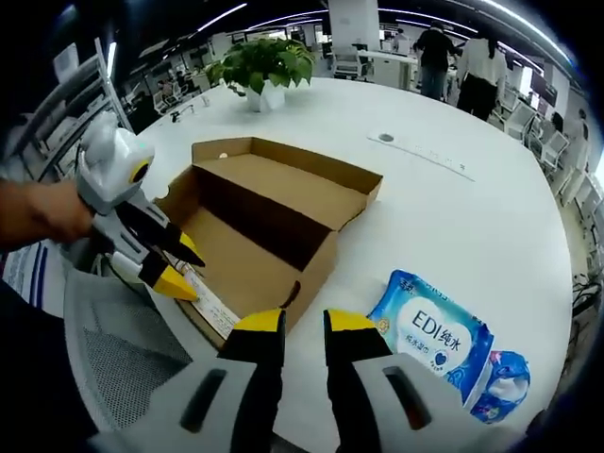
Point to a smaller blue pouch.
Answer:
(500, 387)

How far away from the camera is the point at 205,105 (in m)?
0.944

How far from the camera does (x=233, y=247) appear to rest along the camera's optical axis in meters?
0.300

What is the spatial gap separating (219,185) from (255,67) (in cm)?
46.9

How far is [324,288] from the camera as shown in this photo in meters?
0.247

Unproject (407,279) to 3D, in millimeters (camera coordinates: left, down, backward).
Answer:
(-118, 64, -195)

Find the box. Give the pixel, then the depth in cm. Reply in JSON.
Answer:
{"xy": [283, 203], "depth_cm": 22.4}

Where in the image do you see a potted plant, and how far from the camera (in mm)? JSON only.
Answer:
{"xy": [264, 65], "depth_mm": 481}

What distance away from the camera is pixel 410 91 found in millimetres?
2342

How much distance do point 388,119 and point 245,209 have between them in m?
0.513

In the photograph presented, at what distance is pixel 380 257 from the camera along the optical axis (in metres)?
0.261

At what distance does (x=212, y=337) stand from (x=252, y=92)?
73.9 cm

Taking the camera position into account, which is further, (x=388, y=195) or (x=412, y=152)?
(x=412, y=152)

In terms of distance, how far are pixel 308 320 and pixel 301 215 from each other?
5.06 inches

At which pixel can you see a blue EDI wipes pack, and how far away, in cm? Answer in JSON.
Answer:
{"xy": [429, 329], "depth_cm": 15.7}

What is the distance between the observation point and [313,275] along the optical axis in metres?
0.189

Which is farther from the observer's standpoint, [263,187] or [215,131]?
[215,131]

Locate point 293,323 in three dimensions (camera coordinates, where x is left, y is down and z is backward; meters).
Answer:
(0.011, 0.113, -0.204)

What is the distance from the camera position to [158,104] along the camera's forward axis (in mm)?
3484

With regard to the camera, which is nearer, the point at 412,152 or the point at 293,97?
the point at 412,152

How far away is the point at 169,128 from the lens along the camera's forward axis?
83.0cm
